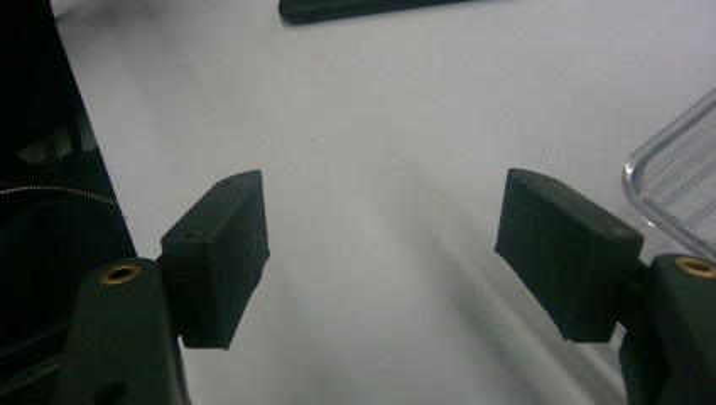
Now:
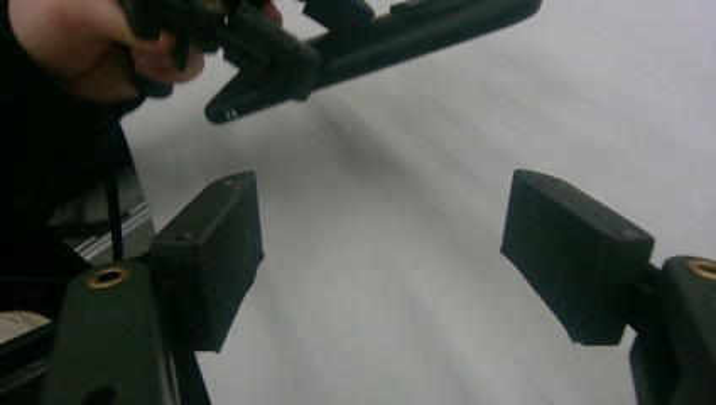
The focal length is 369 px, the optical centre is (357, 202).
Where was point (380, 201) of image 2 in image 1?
[317, 58]
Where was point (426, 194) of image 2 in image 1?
[364, 47]
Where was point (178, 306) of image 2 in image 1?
on the gripper
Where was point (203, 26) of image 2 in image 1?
out of view
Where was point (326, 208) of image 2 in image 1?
[261, 70]
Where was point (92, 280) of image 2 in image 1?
on the gripper
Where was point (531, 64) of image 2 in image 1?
out of view
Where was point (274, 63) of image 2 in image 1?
out of view
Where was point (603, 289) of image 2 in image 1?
on the gripper
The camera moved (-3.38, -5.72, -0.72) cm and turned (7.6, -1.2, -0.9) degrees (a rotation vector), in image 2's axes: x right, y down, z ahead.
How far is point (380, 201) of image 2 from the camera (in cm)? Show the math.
Match in image 1: (317, 58)
Lens distortion: small
Without the rotation = (317, 58) rotated by (-7.6, 1.2, 0.9) degrees = (328, 112)
Shift in y = 112 - 201 = -89 px
Pixels from centre = 112 - 202 = -90 px
Depth = (focal length * move down - pixels from centre * move ahead) / shift = (369 * (-5.72) - (-90) * (-0.72)) / (-89) = (-2110.68 - 64.8) / (-89) = -2175.48 / (-89) = 24.4 cm
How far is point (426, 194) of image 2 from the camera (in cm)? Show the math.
Match in image 1: (364, 47)
Lens distortion: small
Without the rotation = (364, 47) rotated by (-7.6, 1.2, 0.9) degrees = (373, 102)
Shift in y = 102 - 194 = -92 px
Pixels from centre = 102 - 202 = -100 px
Depth = (focal length * move down - pixels from centre * move ahead) / shift = (369 * (-5.72) - (-100) * (-0.72)) / (-92) = (-2110.68 - 72) / (-92) = -2182.68 / (-92) = 23.7 cm
